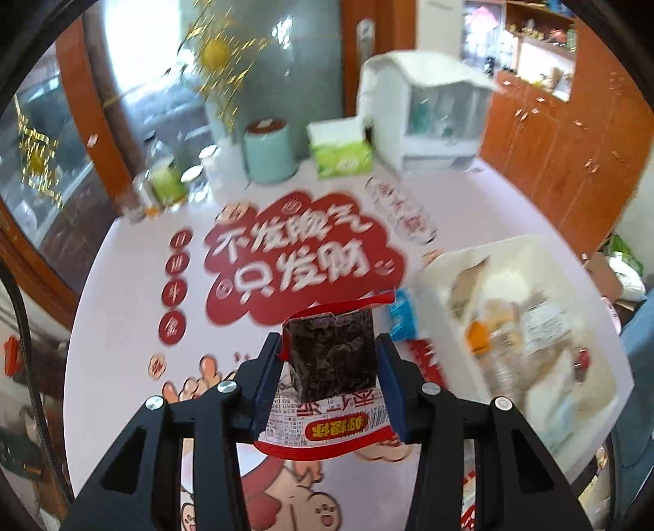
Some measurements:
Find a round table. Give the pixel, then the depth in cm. x=123, y=286, 38.6 cm
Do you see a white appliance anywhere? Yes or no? Yes
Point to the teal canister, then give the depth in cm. x=268, y=151, 47.6 cm
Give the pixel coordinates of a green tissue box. x=339, y=157
